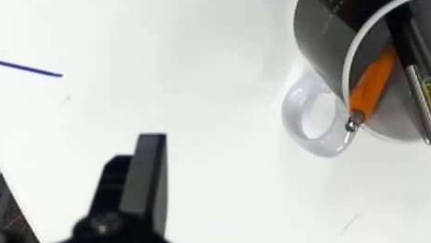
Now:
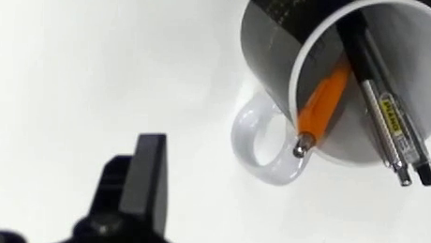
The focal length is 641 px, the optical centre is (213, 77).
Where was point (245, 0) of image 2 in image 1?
out of view
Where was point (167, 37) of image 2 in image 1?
[227, 19]
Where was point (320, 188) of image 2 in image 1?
[363, 161]
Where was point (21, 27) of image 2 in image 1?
[98, 5]
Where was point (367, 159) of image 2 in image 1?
[409, 136]
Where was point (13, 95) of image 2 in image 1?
[87, 66]
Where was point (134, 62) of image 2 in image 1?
[196, 40]
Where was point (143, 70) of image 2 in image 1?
[204, 48]
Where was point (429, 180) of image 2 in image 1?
out of view
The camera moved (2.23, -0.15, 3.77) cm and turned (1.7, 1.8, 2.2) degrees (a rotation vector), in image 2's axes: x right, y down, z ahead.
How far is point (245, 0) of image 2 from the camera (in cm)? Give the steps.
Match in image 1: out of view, so can't triangulate
Estimated depth ~ 38.5 cm
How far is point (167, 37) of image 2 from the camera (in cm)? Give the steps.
Match in image 1: (227, 19)
Lens distortion: small
With the camera's turn undone = (227, 19) rotated by (-1.7, -1.8, -2.2) degrees = (205, 38)
Parallax in x = 205 - 167 = 38 px
Pixels from centre = 205 - 213 = -8 px
Depth = (focal length * move right - pixels from centre * move ahead) / parallax = (641 * 2.23 - (-8) * 3.77) / 38 = (1429.43 - (-30.16)) / 38 = 1459.59 / 38 = 38.4 cm
